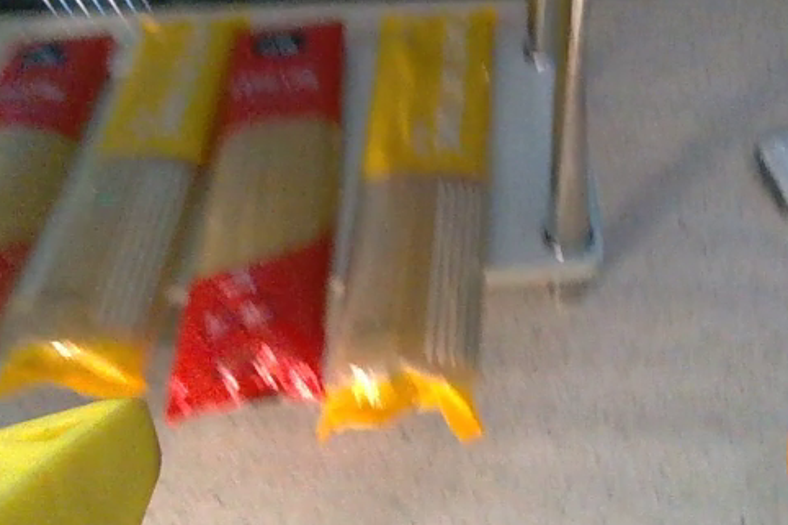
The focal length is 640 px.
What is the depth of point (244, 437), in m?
0.392
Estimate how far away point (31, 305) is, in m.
0.361
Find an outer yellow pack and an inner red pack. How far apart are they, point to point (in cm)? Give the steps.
Outer yellow pack: at (406, 316), depth ≈ 32.3 cm
Inner red pack: at (250, 342), depth ≈ 32.4 cm
Gap in the image plane ≈ 8.0 cm
Depth gap = 32.4 - 32.3 = 0.1 cm
Total distance = √(gap in the image plane² + depth gap²) = √(8.0² + 0.1²) = 8.0 cm
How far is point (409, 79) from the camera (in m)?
0.426
